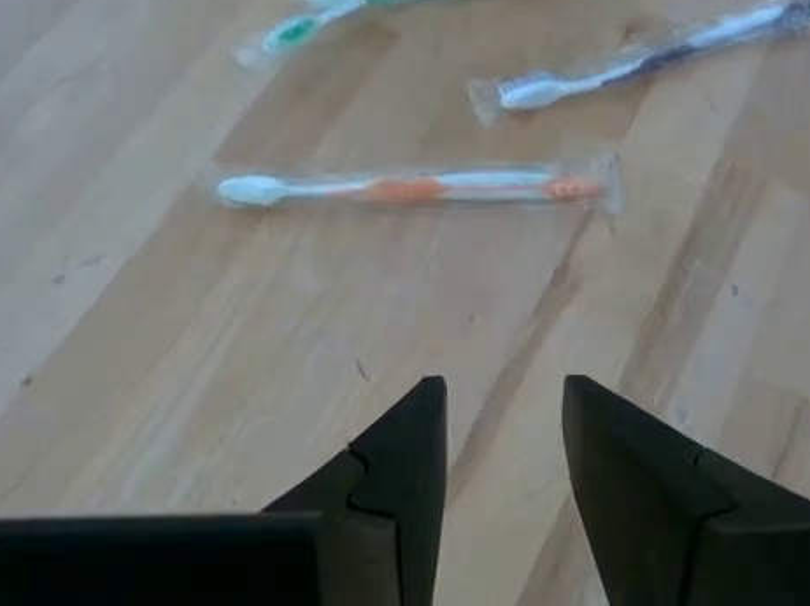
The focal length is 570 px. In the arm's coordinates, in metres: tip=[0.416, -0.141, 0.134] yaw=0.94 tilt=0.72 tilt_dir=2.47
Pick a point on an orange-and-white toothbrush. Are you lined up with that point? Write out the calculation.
Orange-and-white toothbrush: at (407, 190)
Spot straight below the gripper: (464, 462)
Offset right in the image ≈ -0.027 m
Offset up in the image ≈ 0.132 m
Image right, in the arm's axes = (cos(yaw), sin(yaw)) = (cos(0.94), sin(0.94)) = (0.590, 0.808)
Image up, in the arm's axes = (-sin(yaw), cos(yaw)) = (-0.808, 0.590)
Move = offset right · image right + offset up · image up = -0.027 · (0.590, 0.808) + 0.132 · (-0.808, 0.590) = (-0.123, 0.056) m
New position = tip + move = (0.416, -0.141) + (-0.123, 0.056) = (0.293, -0.085) m
Distance to move = √((-0.123)² + 0.056²) = 0.135 m
Lined up (within 0.02 m)? 0.135 ≥ 0.02, so no
